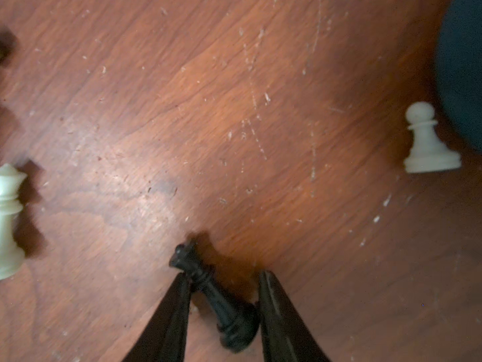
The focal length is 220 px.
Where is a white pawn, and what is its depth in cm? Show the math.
Location: (431, 157)
Endpoints: (426, 102), (433, 171)
Size in the image = sqrt((433 - 426)^2 + (171 - 102)^2) = 69 px
Actual size ≈ 2.4 cm
Distance from the camera = focal length * actual size / size in the image = 220 * 2.4 / 69 = 7.7 cm
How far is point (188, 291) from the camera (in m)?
0.093
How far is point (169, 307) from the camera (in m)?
0.074
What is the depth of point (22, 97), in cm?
9.0
